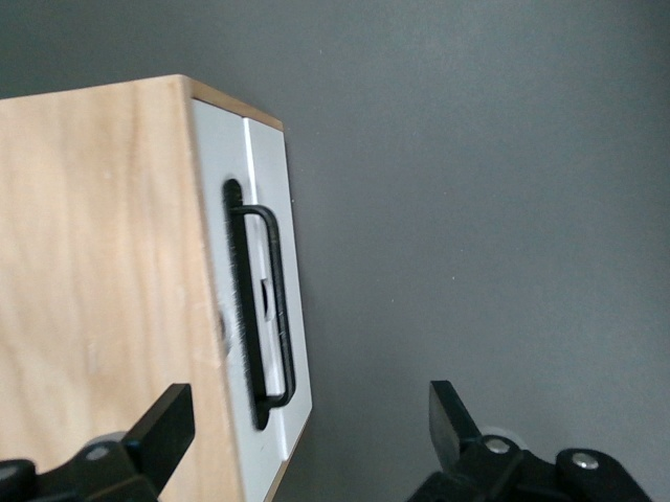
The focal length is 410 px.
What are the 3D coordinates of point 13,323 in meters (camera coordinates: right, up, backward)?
(-0.241, -0.051, -0.298)

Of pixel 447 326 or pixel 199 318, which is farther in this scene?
pixel 447 326

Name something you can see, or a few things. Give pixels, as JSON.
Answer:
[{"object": "drawer", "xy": [274, 209]}]

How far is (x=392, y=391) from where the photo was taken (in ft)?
1.578

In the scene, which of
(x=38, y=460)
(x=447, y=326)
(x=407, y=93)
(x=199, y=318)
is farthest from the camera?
(x=447, y=326)

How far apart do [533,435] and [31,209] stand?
1.732 ft

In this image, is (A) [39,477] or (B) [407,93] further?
(B) [407,93]

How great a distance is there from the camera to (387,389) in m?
0.482

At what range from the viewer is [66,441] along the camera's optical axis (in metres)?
0.307

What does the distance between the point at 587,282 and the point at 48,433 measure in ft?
1.671

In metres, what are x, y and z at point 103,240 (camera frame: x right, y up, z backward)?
(-0.159, 0.011, -0.273)

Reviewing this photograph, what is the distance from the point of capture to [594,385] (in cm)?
43.8

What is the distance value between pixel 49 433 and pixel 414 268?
0.359m

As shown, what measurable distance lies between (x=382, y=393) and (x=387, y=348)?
0.057 meters

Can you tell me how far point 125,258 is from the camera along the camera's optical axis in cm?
27.2

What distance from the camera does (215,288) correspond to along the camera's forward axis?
272 millimetres

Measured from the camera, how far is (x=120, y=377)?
289mm

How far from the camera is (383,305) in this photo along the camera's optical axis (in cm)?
46.5
